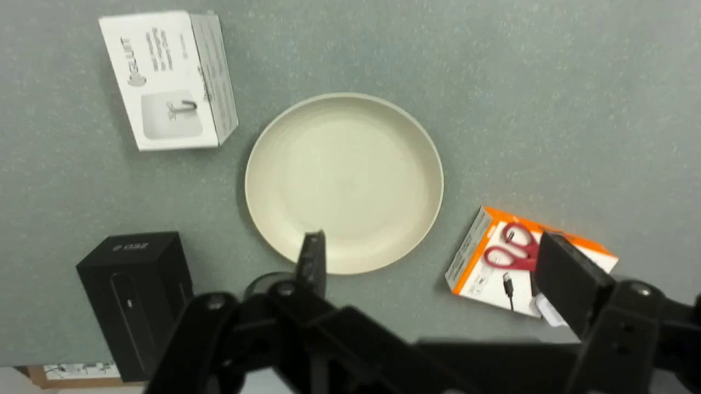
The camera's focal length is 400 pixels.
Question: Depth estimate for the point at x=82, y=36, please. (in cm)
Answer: 45.9

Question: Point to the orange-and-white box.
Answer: x=487, y=284

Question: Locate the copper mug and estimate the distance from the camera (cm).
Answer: Not in the image

